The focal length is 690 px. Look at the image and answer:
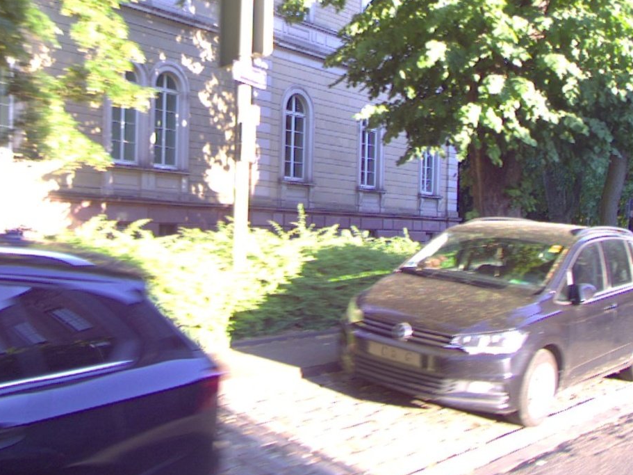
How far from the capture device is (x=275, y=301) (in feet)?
26.5

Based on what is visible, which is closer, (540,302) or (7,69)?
(540,302)

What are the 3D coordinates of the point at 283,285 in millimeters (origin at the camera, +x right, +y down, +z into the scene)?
(-401, 537, 8114)

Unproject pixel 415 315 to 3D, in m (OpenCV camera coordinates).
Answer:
(0.81, 0.63, 6.00)

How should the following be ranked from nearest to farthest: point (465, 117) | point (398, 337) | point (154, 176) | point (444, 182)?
point (398, 337) → point (465, 117) → point (154, 176) → point (444, 182)

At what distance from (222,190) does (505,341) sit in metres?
20.1

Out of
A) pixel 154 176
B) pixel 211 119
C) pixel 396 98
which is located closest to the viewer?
pixel 396 98

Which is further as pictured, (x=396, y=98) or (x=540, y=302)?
(x=396, y=98)

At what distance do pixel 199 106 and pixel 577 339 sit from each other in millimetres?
19604

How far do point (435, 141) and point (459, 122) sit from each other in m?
0.91

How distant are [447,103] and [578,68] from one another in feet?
7.09

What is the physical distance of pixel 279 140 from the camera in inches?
1053

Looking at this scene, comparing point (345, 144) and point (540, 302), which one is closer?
point (540, 302)

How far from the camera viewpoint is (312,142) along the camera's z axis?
28246 mm

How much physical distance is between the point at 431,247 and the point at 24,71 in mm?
4709

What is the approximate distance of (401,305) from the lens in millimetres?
6129

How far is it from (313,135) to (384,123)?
1472cm

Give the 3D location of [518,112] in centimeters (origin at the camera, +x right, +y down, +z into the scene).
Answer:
(372, -227, 1378)

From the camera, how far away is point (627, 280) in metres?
7.84

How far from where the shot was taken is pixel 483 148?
47.6ft

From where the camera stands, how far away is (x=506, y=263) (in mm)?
8240

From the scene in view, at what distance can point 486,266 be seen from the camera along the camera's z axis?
8.02 m

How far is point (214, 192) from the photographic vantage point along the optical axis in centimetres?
2482
